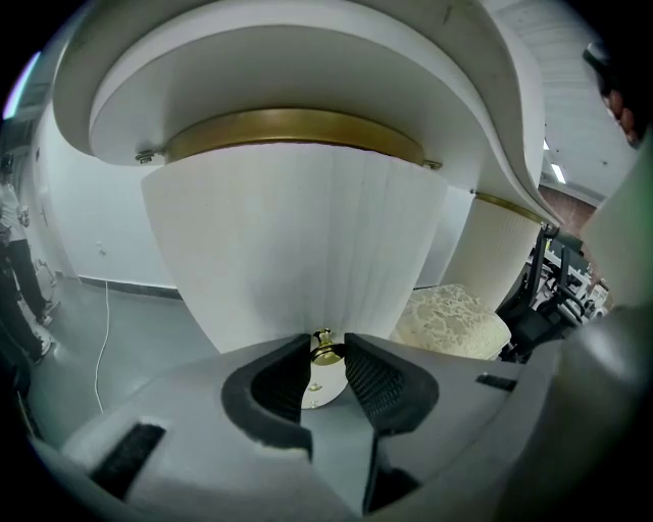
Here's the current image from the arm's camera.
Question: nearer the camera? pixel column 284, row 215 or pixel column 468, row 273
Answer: pixel column 284, row 215

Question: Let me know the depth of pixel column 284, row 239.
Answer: 7.3 cm

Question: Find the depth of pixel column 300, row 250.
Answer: 7.7 cm

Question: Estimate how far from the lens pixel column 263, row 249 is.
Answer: 7.4 cm

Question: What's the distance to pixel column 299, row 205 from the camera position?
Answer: 6.7 cm

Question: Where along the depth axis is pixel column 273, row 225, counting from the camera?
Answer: 6.9 cm

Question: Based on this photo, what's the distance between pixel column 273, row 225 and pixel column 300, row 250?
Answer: 1.8 cm

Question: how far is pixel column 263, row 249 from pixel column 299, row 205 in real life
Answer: 2.8 cm

